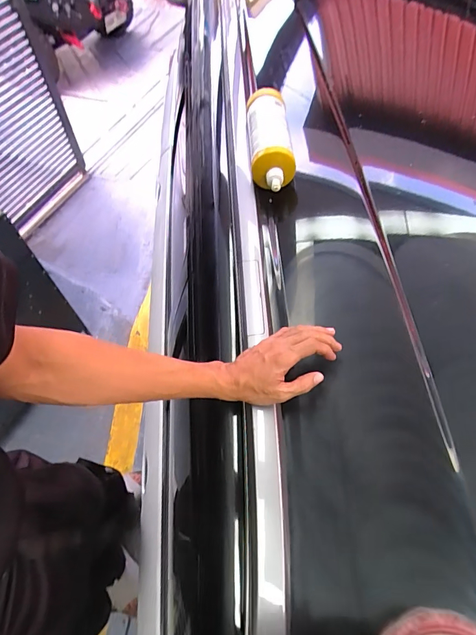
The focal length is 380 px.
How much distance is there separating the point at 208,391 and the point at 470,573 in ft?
1.231

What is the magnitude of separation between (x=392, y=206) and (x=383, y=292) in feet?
6.962

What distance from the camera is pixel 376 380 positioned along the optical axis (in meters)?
0.537

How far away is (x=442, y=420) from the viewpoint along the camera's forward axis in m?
0.499

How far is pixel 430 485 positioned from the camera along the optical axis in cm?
47.5

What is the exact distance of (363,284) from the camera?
0.606 metres

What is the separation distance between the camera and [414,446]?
1.624 feet

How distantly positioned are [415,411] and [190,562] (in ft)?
3.067

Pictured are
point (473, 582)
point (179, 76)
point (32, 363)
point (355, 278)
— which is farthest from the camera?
point (179, 76)

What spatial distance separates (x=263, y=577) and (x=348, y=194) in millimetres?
2015

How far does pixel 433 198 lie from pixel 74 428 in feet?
8.409

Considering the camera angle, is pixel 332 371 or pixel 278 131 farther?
pixel 278 131

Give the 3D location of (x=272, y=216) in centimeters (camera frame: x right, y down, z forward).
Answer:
(7.0, -20.3, 77.3)

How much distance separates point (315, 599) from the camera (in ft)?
1.447

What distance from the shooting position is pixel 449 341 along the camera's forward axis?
55.5cm

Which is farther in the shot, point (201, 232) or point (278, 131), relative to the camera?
point (201, 232)

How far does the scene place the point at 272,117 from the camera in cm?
78.8

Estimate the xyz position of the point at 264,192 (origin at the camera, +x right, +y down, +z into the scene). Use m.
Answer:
(0.052, -0.243, 0.747)

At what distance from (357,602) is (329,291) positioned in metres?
0.431

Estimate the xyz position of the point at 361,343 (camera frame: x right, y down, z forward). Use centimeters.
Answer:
(18.8, 4.0, 57.2)

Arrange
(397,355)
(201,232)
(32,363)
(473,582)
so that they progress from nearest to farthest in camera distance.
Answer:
(32,363) < (473,582) < (397,355) < (201,232)

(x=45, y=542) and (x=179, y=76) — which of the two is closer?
(x=45, y=542)

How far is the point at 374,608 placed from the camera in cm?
42.9
